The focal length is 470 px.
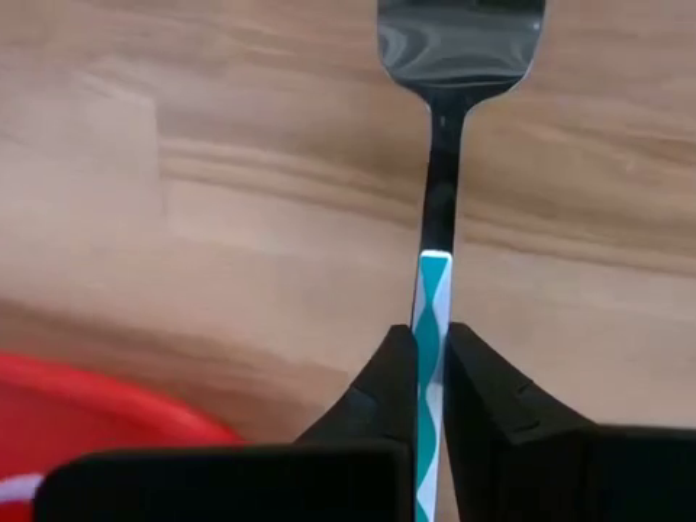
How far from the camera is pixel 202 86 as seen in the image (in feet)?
0.405

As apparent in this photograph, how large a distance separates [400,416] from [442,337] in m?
0.035

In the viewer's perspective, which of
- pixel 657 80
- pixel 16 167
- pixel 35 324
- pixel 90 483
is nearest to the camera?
pixel 90 483

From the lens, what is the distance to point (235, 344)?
0.153 meters

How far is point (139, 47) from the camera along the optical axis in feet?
0.406

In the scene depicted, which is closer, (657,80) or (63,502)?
(63,502)

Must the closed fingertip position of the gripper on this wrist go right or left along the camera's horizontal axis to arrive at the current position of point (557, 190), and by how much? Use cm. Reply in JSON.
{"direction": "right", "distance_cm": 3.3}

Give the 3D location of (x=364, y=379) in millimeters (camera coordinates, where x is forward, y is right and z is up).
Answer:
(76, 3, -19)

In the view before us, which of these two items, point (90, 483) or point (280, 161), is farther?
point (280, 161)

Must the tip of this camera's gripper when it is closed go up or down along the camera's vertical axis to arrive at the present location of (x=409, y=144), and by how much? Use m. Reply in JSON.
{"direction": "up", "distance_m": 0.048}

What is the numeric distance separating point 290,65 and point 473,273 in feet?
0.230

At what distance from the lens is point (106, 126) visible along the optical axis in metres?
0.135

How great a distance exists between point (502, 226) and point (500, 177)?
0.042 ft

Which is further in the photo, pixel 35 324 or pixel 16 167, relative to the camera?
pixel 35 324

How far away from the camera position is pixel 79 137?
0.139 metres

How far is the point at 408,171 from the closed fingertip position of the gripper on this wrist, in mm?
43

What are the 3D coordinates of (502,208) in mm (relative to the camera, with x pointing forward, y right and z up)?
(115, 39, 13)

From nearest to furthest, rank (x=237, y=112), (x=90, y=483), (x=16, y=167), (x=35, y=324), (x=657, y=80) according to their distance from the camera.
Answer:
(x=90, y=483) → (x=657, y=80) → (x=237, y=112) → (x=16, y=167) → (x=35, y=324)

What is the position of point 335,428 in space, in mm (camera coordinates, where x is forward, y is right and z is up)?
(61, -1, -22)

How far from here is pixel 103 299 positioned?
0.159m

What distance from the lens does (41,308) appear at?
168 millimetres

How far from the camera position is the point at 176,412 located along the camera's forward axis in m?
0.142

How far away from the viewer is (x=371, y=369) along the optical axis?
0.263 ft

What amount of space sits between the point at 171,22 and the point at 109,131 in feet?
0.118

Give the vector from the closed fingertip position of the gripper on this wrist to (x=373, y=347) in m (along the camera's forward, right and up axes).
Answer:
(0.032, -0.010, -0.007)

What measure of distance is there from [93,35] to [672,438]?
0.484 ft

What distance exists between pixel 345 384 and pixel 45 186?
110 mm
